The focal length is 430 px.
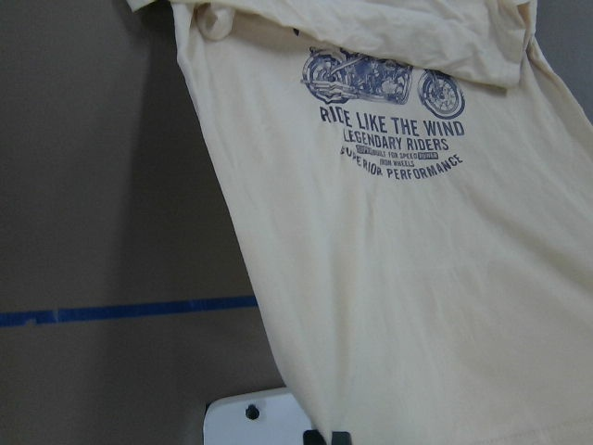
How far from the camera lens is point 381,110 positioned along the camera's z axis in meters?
0.339

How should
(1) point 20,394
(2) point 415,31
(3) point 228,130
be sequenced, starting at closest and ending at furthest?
(3) point 228,130 < (1) point 20,394 < (2) point 415,31

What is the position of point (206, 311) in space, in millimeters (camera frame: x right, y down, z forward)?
(-68, 65, 324)

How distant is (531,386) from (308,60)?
289mm

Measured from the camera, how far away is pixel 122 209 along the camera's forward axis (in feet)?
1.009

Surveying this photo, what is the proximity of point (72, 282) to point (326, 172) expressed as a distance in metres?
0.190

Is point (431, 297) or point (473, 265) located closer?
point (431, 297)

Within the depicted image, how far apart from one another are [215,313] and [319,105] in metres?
0.173

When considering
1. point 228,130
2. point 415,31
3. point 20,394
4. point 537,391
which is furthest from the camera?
point 415,31

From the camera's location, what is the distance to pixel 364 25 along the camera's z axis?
343 millimetres

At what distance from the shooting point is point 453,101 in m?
0.371

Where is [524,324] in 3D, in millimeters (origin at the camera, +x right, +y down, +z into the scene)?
(174, 76, 329)

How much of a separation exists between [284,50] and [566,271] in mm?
289

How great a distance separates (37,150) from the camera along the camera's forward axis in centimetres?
29.1

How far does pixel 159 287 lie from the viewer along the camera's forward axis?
12.40 inches

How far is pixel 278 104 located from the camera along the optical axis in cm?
28.8

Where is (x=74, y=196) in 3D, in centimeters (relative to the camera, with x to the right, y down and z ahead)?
(-15.4, -2.0, 29.8)

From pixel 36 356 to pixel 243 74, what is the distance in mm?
234

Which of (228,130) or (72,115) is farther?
(72,115)

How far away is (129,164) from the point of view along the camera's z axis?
309 mm

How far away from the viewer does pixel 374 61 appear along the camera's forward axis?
34.7 cm

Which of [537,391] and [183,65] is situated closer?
[183,65]

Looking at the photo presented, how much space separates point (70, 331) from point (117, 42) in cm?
20.6
